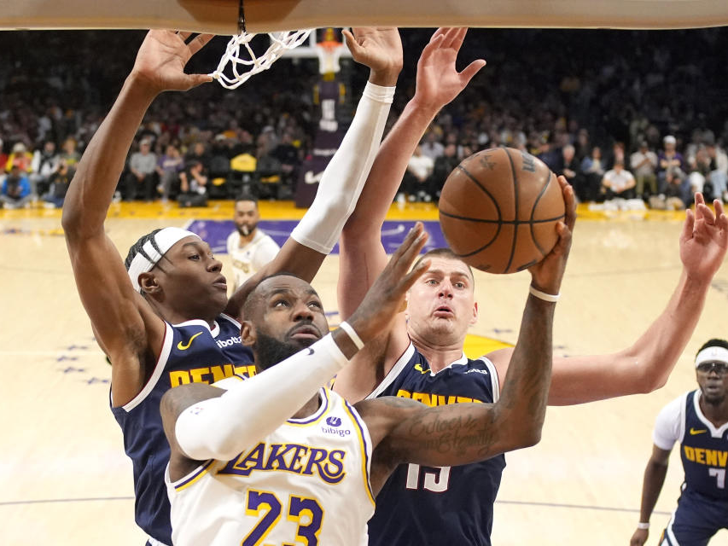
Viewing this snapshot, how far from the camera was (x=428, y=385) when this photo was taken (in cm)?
373

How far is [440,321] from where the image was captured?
3.82m

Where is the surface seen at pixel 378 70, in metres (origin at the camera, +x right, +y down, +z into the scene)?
(0.05, -0.71, 3.51)

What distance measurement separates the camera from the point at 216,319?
3660 mm

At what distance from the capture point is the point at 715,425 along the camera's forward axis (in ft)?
17.0

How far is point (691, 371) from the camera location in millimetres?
8807

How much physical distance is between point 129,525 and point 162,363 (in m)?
3.03

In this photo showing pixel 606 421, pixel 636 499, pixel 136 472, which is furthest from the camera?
pixel 606 421

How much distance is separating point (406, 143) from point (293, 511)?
1.51 m

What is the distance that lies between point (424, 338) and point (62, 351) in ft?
21.2

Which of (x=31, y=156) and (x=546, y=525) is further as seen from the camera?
(x=31, y=156)

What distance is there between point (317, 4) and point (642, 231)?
581 inches

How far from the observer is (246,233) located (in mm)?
8359

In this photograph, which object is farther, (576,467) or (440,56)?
(576,467)

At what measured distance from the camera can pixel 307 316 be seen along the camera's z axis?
299 cm

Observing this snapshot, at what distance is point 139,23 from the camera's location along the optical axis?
8.87 feet

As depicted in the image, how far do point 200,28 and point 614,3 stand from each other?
1.15 meters

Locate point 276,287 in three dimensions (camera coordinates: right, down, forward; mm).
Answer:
(-269, 43, 3084)

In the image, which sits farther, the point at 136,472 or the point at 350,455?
the point at 136,472

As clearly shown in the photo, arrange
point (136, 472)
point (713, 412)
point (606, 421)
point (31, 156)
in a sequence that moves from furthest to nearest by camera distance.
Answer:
point (31, 156), point (606, 421), point (713, 412), point (136, 472)

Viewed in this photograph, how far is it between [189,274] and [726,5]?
197 centimetres

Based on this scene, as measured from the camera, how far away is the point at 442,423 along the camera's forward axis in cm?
291

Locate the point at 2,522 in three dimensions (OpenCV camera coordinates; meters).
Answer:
(-2.16, 1.49, 5.97)
